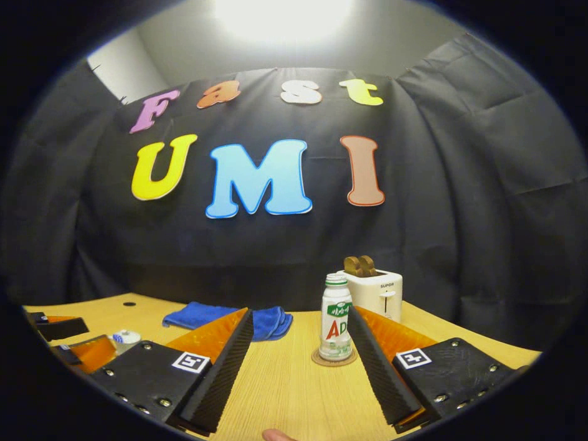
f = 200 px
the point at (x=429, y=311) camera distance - 54.9 cm.
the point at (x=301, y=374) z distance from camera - 24.5 cm.
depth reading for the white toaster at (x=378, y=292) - 36.9 cm.
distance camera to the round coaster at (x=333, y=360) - 27.7 cm.
